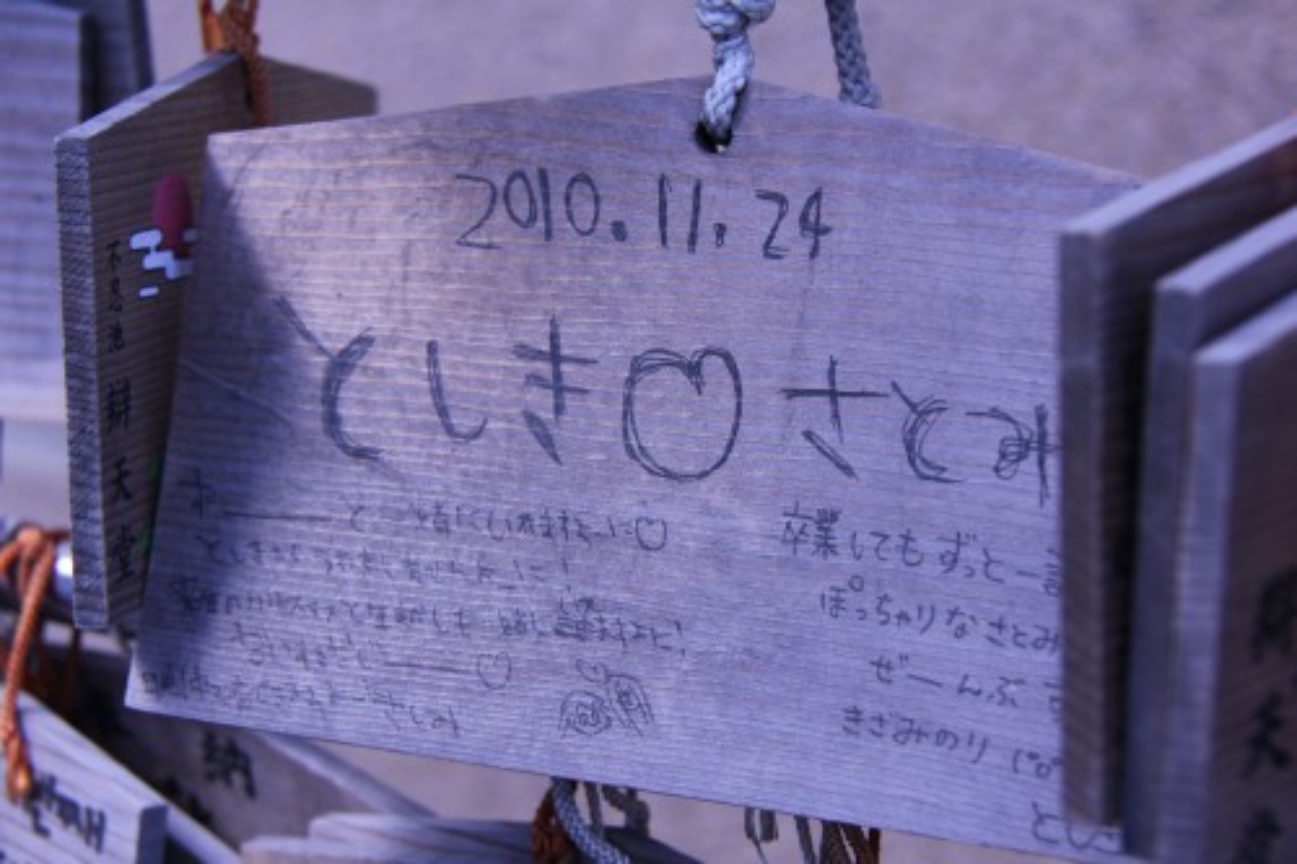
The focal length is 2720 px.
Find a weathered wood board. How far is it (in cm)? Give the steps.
Pixel: (636, 455)
Edges: (177, 393), (1049, 509)
Size in pixels = sqrt((1049 - 177)^2 + (509 - 393)^2) = 880 px
Actual size: about 13.0 cm
Distance from the camera = focal length * actual size / size in pixels = 2720 * 13.0 / 880 = 40.2 cm
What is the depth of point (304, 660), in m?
0.428
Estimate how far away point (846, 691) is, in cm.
39.3
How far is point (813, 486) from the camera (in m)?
0.393
